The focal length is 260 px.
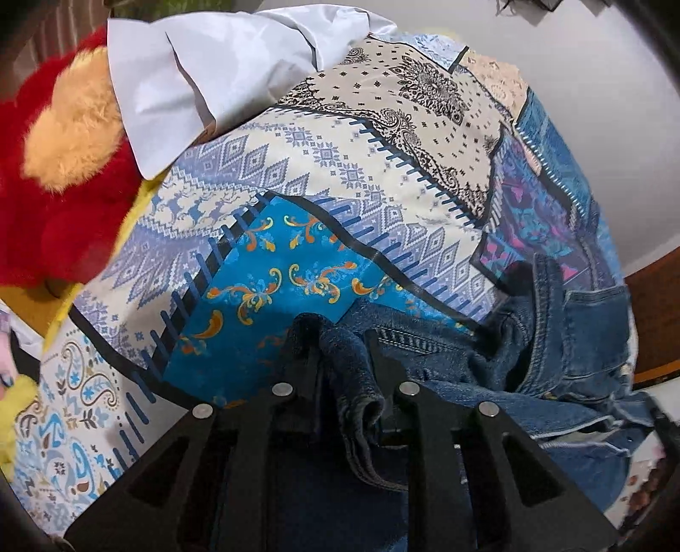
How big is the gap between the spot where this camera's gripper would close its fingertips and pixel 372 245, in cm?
5.9

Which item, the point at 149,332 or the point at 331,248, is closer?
the point at 149,332

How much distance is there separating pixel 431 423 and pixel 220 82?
26.5 cm

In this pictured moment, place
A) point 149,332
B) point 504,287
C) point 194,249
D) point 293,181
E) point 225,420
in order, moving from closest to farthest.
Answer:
point 225,420 < point 149,332 < point 194,249 < point 293,181 < point 504,287

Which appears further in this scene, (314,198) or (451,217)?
(451,217)

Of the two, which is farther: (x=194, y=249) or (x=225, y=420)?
(x=194, y=249)

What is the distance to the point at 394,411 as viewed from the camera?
0.07 m

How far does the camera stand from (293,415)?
0.07m

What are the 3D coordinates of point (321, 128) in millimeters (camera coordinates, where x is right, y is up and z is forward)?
(-15, 109, 176)

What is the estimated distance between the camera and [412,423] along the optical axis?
64mm

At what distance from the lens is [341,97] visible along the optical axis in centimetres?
20.3

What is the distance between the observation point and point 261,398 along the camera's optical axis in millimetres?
70

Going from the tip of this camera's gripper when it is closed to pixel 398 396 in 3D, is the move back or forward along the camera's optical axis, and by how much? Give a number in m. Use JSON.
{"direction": "back", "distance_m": 0.058}

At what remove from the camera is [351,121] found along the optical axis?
0.19 meters

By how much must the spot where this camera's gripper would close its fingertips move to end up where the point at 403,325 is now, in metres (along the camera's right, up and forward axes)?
(0.036, 0.005, 0.014)

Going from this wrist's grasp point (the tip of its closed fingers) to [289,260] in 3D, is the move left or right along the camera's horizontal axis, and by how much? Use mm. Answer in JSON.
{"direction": "left", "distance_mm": 25}

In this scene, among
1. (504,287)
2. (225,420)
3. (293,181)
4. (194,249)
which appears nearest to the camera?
(225,420)

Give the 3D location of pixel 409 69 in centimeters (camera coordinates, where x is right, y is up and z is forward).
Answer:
(8.0, 23.8, 22.8)

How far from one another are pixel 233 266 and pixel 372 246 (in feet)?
0.26

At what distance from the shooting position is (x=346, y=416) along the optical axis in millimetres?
74

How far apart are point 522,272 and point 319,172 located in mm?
168

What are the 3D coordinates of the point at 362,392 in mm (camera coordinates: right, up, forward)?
(7, -36, 74)

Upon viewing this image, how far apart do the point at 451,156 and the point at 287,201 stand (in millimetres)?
173

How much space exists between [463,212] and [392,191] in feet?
0.23

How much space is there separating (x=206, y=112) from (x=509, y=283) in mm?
281

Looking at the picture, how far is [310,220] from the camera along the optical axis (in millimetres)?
137

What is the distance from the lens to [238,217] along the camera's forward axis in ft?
0.40
